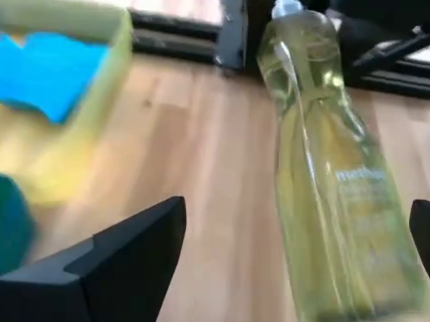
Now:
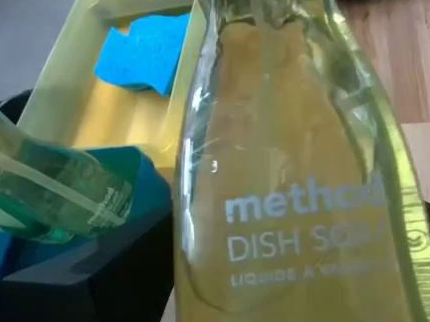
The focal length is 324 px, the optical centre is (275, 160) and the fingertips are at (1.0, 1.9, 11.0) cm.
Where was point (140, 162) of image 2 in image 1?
[10, 196]
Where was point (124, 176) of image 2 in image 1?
out of view
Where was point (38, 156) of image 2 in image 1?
out of view
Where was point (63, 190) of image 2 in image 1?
out of view
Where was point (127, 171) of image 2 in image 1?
out of view
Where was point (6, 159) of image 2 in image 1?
out of view
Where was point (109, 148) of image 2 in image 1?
out of view
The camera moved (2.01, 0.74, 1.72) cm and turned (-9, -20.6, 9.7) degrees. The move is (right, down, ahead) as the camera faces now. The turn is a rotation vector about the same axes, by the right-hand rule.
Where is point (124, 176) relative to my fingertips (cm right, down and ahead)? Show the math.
Same point in image 1: out of view, so can't triangulate
Estimated depth ≈ 29.0 cm
Right of the camera = (x − centre x) × depth / focal length = (124 − 275) × 29.0 / 324 = -13.5 cm
Down from the camera = (y − centre y) × depth / focal length = (176 − 160) × 29.0 / 324 = 1.4 cm
From the fingertips = (right, down, depth) − fingertips = (-13.5, 1.4, 29.0) − (1.0, 1.9, 11.0) = (-14.5, -0.5, 18.0) cm
Is that point where the fingertips would close? no
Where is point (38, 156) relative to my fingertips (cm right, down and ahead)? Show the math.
Same point in image 1: out of view, so can't triangulate
Estimated depth ≈ 22.6 cm
Right of the camera ≈ -16.8 cm
Down from the camera ≈ -0.2 cm
From the fingertips = (right, down, depth) − fingertips = (-16.8, -0.2, 22.6) − (1.0, 1.9, 11.0) = (-17.8, -2.1, 11.6) cm
Is that point where the fingertips would close? no
